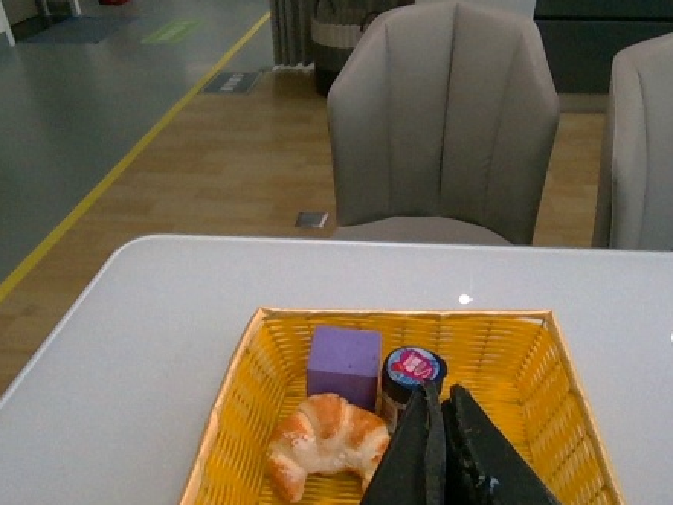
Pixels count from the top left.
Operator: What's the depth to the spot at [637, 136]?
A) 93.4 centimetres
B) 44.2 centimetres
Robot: A
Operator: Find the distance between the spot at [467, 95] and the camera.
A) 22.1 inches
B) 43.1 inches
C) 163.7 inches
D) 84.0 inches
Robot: B
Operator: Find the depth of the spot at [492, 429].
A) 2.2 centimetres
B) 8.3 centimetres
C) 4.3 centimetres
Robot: B
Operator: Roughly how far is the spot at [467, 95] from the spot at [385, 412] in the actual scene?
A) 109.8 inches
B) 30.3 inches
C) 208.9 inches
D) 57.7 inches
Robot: B
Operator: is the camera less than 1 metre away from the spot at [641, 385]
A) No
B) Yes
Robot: B
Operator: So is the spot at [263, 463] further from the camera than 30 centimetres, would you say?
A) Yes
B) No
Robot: A
